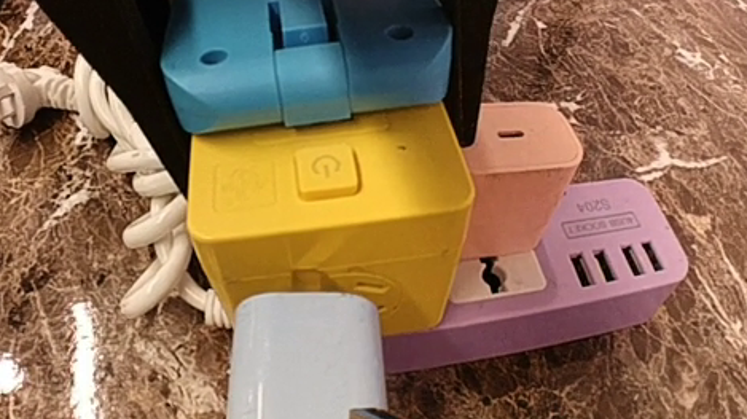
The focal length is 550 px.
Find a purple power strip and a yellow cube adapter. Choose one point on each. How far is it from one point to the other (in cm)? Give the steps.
Purple power strip: at (610, 252), depth ≈ 16.6 cm
Yellow cube adapter: at (355, 206), depth ≈ 10.7 cm
Offset across the image ≈ 9.7 cm
Depth offset = 16.6 - 10.7 = 5.9 cm
Straight-line distance = √(offset across the image² + depth offset²) = √(9.7² + 5.9²) = 11.4 cm
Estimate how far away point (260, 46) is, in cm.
11.4
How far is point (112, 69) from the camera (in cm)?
11.1
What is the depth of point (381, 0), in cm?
12.0
